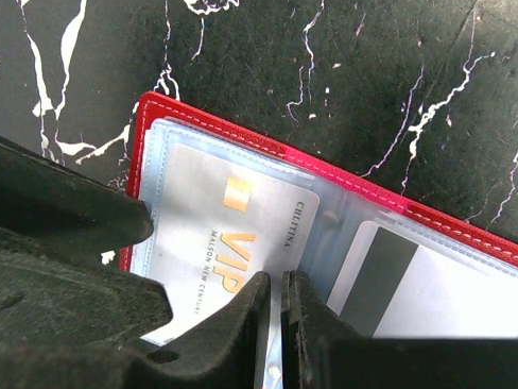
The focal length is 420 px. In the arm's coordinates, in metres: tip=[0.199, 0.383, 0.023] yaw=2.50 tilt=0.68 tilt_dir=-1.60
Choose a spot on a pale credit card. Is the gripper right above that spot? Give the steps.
Pale credit card: pixel (230, 222)
Going straight down, the gripper lands at: (277, 277)
Error right in the picture ≈ -0.017 m
Error up in the picture ≈ 0.018 m
Picture right, in the arm's axes = (cos(yaw), sin(yaw)) = (cos(2.50), sin(2.50)) = (-0.801, 0.598)
Picture up, in the arm's axes = (-sin(yaw), cos(yaw)) = (-0.598, -0.801)
Move = error right × picture right + error up × picture up = -0.017 × (-0.801, 0.598) + 0.018 × (-0.598, -0.801) = (0.003, -0.025) m
Goal = tip + move = (0.199, 0.383) + (0.003, -0.025) = (0.202, 0.358) m
Distance to move = √(0.003² + (-0.025)²) = 0.025 m
Lined up (within 0.02 m)? 0.025 ≥ 0.02, so no
